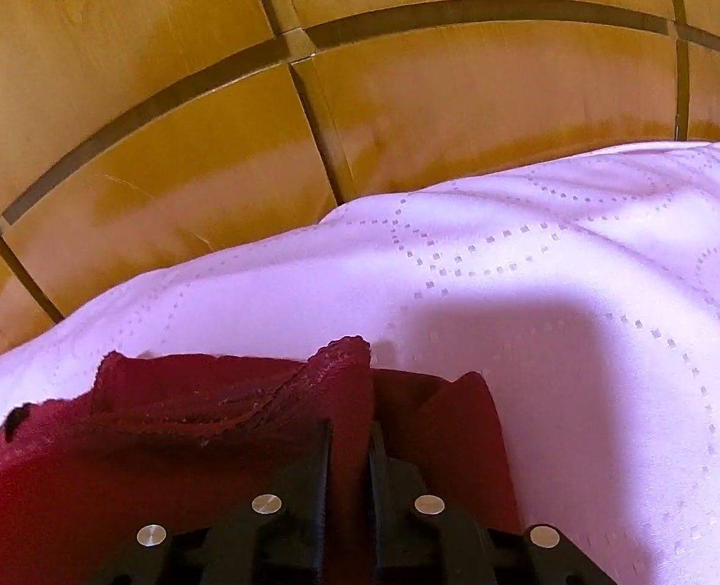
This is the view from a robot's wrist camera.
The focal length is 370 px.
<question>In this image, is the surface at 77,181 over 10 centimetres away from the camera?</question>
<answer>Yes</answer>
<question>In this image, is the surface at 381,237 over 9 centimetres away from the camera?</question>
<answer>Yes</answer>
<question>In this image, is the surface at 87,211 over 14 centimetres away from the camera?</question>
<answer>Yes</answer>
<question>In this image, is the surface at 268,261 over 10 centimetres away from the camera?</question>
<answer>Yes</answer>
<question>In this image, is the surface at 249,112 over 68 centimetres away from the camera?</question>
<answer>No</answer>
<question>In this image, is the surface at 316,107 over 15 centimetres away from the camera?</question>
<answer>Yes</answer>
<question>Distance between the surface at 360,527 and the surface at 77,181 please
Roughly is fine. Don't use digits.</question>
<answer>Thirty-nine centimetres</answer>
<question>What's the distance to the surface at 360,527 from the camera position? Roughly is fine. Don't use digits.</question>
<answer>Nine centimetres</answer>
